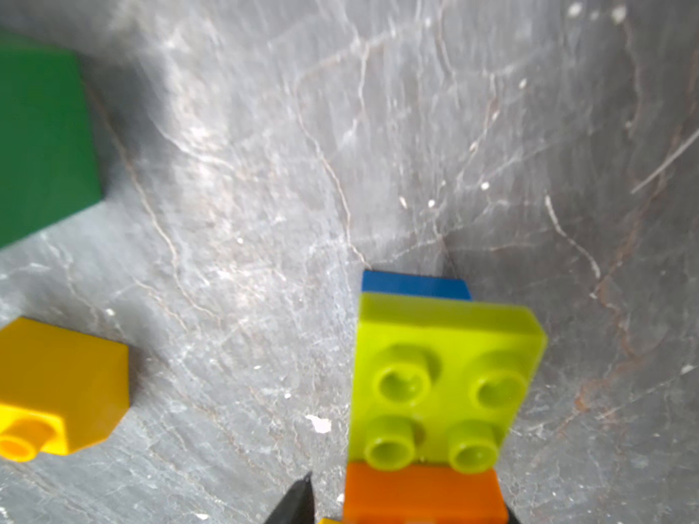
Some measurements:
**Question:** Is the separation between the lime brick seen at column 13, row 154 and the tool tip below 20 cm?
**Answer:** yep

